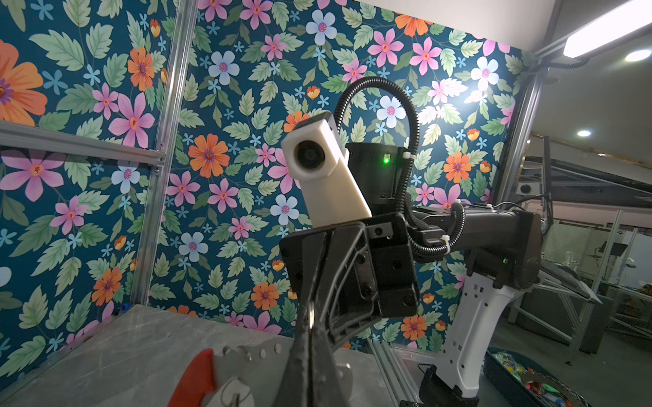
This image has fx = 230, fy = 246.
The actual distance between the point at (118, 379) and the point at (110, 252) is close to 10.7 inches.
Looking through the camera, the point at (107, 54) is about 17.5 inches away.
Between the point at (266, 316) and the point at (194, 328), the more distant from the lens is the point at (266, 316).
The actual distance between the point at (266, 316) and the point at (203, 247) is close to 11.2 inches.
From the look of it, the point at (110, 252) is 22.0 inches from the camera.
The z-distance from the camera to the point at (126, 233) is 23.6 inches.
